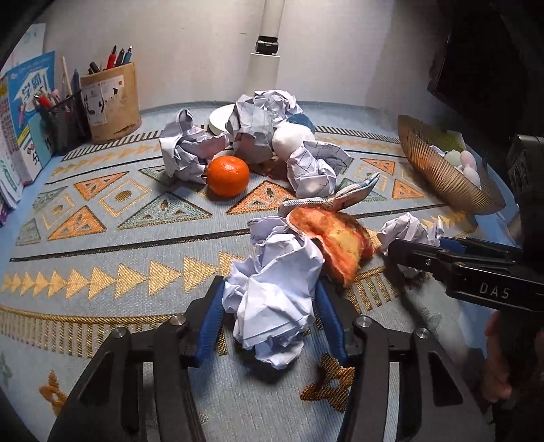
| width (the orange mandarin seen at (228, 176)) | 1.5 inches. |
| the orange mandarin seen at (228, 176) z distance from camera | 6.6 inches. |
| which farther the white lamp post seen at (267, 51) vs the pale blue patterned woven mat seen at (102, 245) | The white lamp post. |
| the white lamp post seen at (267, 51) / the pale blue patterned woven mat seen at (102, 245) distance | 12.7 inches. |
